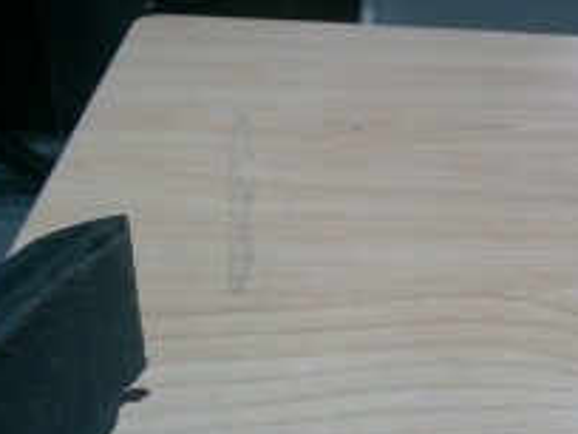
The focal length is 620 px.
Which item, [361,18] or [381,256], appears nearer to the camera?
[381,256]

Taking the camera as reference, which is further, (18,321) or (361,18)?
(361,18)

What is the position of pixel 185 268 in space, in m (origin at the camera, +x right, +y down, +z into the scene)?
(-0.037, 0.019, 0.233)

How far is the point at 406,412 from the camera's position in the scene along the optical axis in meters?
0.175

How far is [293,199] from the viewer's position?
274mm

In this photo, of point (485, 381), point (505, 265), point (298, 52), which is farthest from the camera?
point (298, 52)

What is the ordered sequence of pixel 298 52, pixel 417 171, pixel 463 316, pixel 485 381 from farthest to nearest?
pixel 298 52 > pixel 417 171 > pixel 463 316 > pixel 485 381

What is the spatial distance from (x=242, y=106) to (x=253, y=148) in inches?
2.13

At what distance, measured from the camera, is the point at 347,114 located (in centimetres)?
35.2

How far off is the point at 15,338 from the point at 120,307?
2.1 centimetres

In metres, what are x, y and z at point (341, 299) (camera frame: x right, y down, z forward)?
(0.019, 0.029, 0.218)

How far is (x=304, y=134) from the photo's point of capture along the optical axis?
329mm

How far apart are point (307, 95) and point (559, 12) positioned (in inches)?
64.82

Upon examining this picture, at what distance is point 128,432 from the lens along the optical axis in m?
0.173

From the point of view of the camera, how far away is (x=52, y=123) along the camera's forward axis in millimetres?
1485

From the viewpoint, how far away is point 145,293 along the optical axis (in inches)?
8.74

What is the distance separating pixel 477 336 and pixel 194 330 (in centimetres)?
9.4

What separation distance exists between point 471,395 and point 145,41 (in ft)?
1.179

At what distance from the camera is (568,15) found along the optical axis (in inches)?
67.90

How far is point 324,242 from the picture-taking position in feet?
0.809

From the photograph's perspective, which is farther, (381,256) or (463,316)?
(381,256)

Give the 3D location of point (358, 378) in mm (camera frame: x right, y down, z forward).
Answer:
(22, 49, 186)

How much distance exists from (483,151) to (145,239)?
177mm
